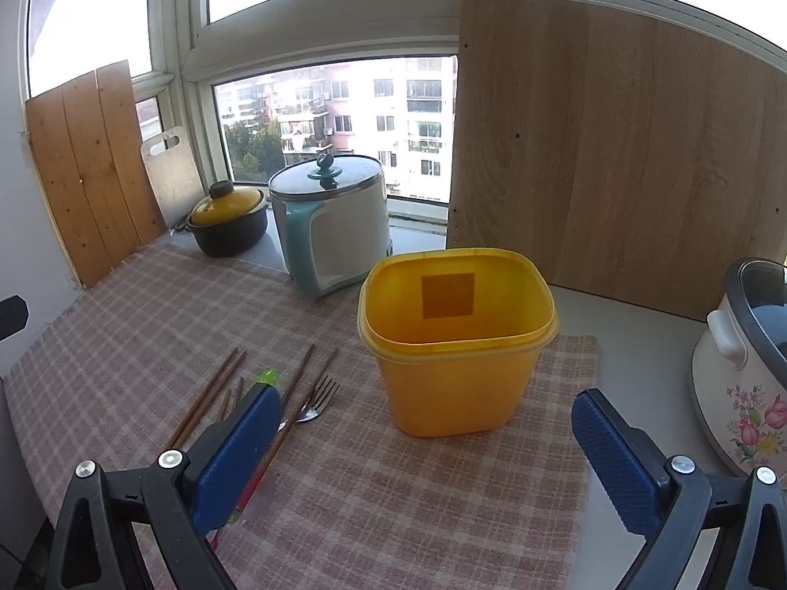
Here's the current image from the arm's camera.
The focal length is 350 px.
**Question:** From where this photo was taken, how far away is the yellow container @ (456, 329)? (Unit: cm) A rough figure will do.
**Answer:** About 36 cm.

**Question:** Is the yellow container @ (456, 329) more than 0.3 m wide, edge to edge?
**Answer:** nope

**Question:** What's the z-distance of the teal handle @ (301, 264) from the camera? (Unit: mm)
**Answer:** Depth: 413 mm.

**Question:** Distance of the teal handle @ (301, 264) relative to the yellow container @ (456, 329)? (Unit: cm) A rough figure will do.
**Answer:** Around 20 cm.

